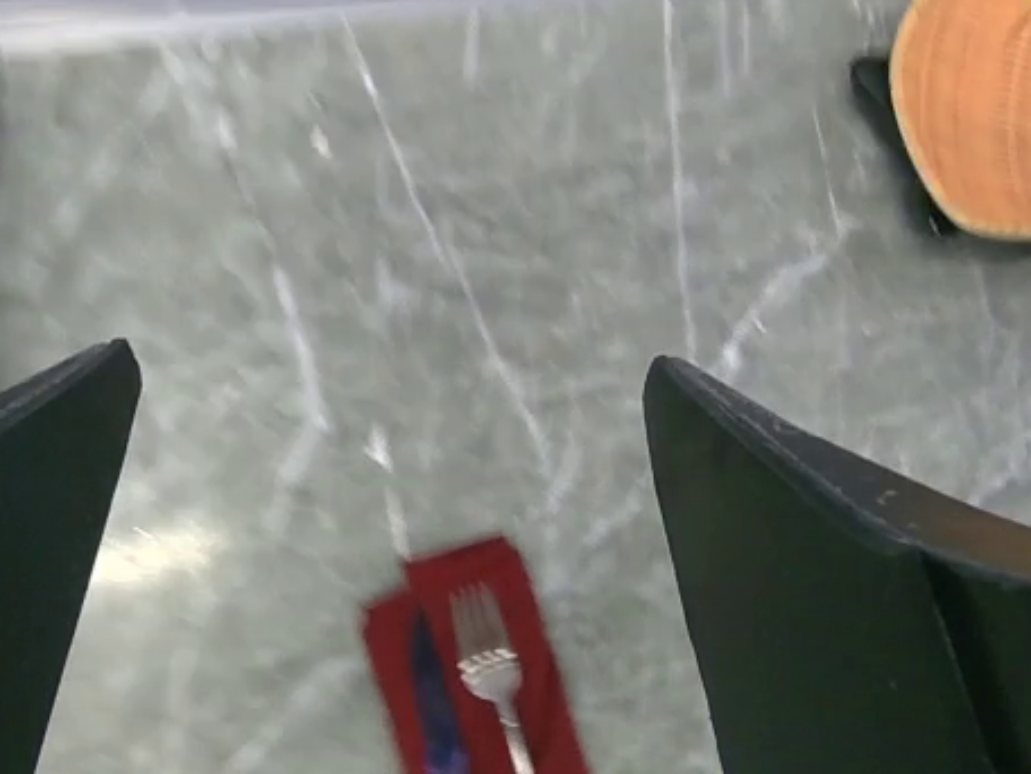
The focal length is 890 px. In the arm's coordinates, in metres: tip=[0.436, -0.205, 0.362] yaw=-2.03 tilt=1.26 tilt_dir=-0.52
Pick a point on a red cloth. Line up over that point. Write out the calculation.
Red cloth: at (489, 562)
Spot straight below the gripper: (283, 532)
Error right in the image: about 0.111 m
Error up in the image: about -0.014 m
Image right, in the arm's axes = (cos(yaw), sin(yaw)) = (cos(-2.03), sin(-2.03)) = (-0.443, -0.896)
Image up, in the arm's axes = (-sin(yaw), cos(yaw)) = (0.896, -0.443)
Move = error right * image right + error up * image up = 0.111 * (-0.443, -0.896) + (-0.014) * (0.896, -0.443) = (-0.062, -0.093) m
Goal = tip + move = (0.436, -0.205) + (-0.062, -0.093) = (0.374, -0.298) m
Length of the move = sqrt((-0.062)^2 + (-0.093)^2) = 0.112 m
Already lined up (within 0.02 m)? 0.112 >= 0.02, so no
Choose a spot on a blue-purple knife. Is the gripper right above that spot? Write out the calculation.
Blue-purple knife: at (435, 680)
Spot straight below the gripper: (283, 532)
Error right in the image: about 0.082 m
Error up in the image: about -0.073 m
Image right, in the arm's axes = (cos(yaw), sin(yaw)) = (cos(-2.03), sin(-2.03)) = (-0.443, -0.896)
Image up, in the arm's axes = (-sin(yaw), cos(yaw)) = (0.896, -0.443)
Move = error right * image right + error up * image up = 0.082 * (-0.443, -0.896) + (-0.073) * (0.896, -0.443) = (-0.102, -0.041) m
Goal = tip + move = (0.436, -0.205) + (-0.102, -0.041) = (0.334, -0.246) m
Length of the move = sqrt((-0.102)^2 + (-0.041)^2) = 0.110 m
Lined up (within 0.02 m)? 0.110 >= 0.02, so no
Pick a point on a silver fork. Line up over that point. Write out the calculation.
Silver fork: at (489, 668)
Spot straight below the gripper: (283, 532)
Error right in the image: about 0.110 m
Error up in the image: about -0.067 m
Image right, in the arm's axes = (cos(yaw), sin(yaw)) = (cos(-2.03), sin(-2.03)) = (-0.443, -0.896)
Image up, in the arm's axes = (-sin(yaw), cos(yaw)) = (0.896, -0.443)
Move = error right * image right + error up * image up = 0.110 * (-0.443, -0.896) + (-0.067) * (0.896, -0.443) = (-0.109, -0.069) m
Goal = tip + move = (0.436, -0.205) + (-0.109, -0.069) = (0.327, -0.274) m
Length of the move = sqrt((-0.109)^2 + (-0.069)^2) = 0.129 m
Already lined up (within 0.02 m)? 0.129 >= 0.02, so no
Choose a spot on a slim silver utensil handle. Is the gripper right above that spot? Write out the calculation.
Slim silver utensil handle: at (521, 754)
Spot straight below the gripper: (283, 532)
Error right in the image: about 0.126 m
Error up in the image: about -0.107 m
Image right, in the arm's axes = (cos(yaw), sin(yaw)) = (cos(-2.03), sin(-2.03)) = (-0.443, -0.896)
Image up, in the arm's axes = (-sin(yaw), cos(yaw)) = (0.896, -0.443)
Move = error right * image right + error up * image up = 0.126 * (-0.443, -0.896) + (-0.107) * (0.896, -0.443) = (-0.152, -0.065) m
Goal = tip + move = (0.436, -0.205) + (-0.152, -0.065) = (0.284, -0.270) m
Length of the move = sqrt((-0.152)^2 + (-0.065)^2) = 0.165 m
Lined up (within 0.02 m)? 0.165 >= 0.02, so no
